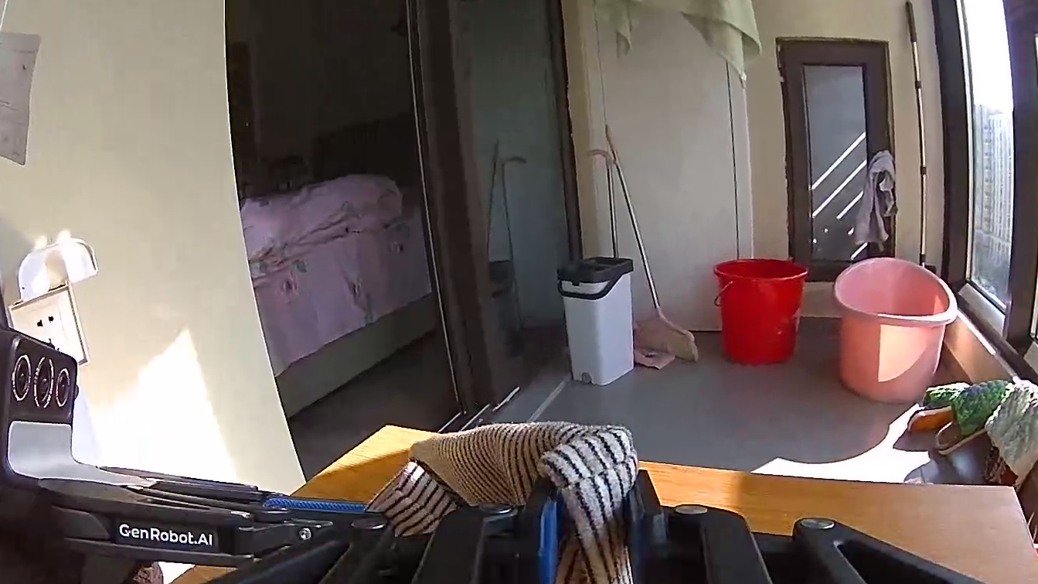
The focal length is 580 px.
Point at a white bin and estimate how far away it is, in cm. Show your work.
Position in the image: (600, 318)
Edges: (594, 257), (594, 384)
Size in pixels = 384 − 257 = 127 px
Actual size ≈ 42.6 cm
Distance from the camera = focal length × actual size / size in pixels = 580 × 42.6 / 127 = 194.6 cm
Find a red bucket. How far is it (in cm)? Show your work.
Position in the image: (762, 310)
Edges: (720, 312), (799, 312)
Size in pixels = 799 − 720 = 79 px
Actual size ≈ 28.3 cm
Distance from the camera = focal length × actual size / size in pixels = 580 × 28.3 / 79 = 207.8 cm
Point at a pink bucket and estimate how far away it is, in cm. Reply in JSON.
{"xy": [893, 326], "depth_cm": 150.8}
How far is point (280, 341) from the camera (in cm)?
157.9
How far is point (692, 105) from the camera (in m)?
2.025
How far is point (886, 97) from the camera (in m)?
1.816
